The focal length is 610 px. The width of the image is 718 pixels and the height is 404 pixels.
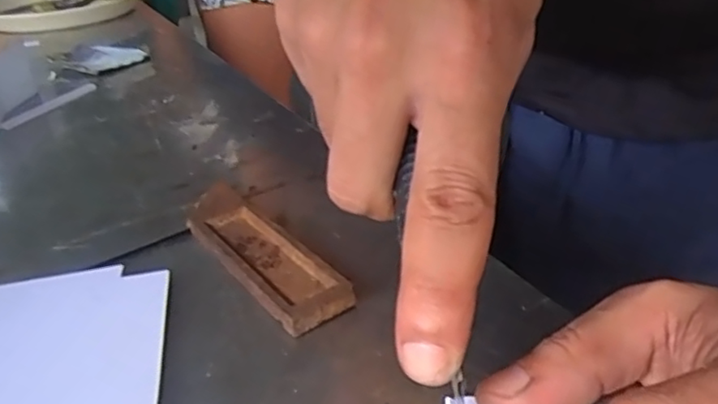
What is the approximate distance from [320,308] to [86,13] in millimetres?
601

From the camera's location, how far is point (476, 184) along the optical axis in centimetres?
15.2

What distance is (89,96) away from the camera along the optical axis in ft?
1.456

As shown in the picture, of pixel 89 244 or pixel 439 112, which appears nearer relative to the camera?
pixel 439 112

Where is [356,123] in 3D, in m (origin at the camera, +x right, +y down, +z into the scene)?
(-0.001, -0.022, 0.169)

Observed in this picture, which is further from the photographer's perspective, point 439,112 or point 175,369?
point 175,369

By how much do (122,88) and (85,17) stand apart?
0.890ft

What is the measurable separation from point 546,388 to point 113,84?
0.413m

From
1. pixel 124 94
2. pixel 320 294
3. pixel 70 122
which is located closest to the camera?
pixel 320 294

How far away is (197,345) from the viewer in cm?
20.4

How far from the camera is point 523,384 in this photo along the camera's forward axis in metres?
0.164

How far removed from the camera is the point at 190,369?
19.5cm

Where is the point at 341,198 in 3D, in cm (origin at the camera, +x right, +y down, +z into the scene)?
(-0.5, -0.1, 18.2)

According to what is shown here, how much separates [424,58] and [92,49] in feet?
1.524

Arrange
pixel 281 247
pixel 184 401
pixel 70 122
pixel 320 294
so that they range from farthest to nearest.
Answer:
1. pixel 70 122
2. pixel 281 247
3. pixel 320 294
4. pixel 184 401

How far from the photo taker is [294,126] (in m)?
0.374

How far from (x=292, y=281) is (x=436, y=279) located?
0.287 feet

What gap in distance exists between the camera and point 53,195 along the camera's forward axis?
308 millimetres

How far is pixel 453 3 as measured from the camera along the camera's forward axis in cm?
15.2

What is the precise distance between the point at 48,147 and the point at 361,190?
26.9cm

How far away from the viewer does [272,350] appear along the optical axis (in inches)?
7.95

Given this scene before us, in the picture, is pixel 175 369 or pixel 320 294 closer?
pixel 175 369

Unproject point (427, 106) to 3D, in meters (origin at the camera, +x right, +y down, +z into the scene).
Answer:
(0.018, -0.025, 0.156)
